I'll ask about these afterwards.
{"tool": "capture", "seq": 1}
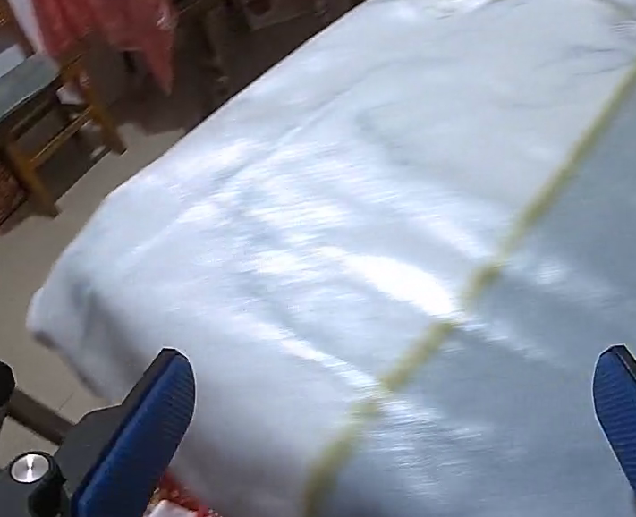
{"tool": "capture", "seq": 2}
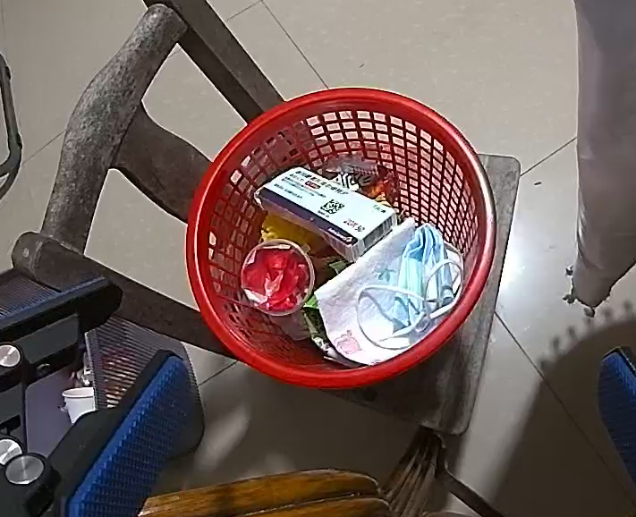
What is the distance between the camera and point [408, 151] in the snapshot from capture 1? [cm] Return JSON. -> {"result_cm": 23.7}
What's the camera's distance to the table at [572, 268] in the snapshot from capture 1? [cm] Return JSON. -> {"result_cm": 16.9}
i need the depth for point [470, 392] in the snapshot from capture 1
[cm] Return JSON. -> {"result_cm": 15.4}
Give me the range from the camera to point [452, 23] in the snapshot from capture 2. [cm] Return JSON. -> {"result_cm": 90.1}
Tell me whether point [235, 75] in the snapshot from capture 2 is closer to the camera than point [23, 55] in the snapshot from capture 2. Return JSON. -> {"result": true}
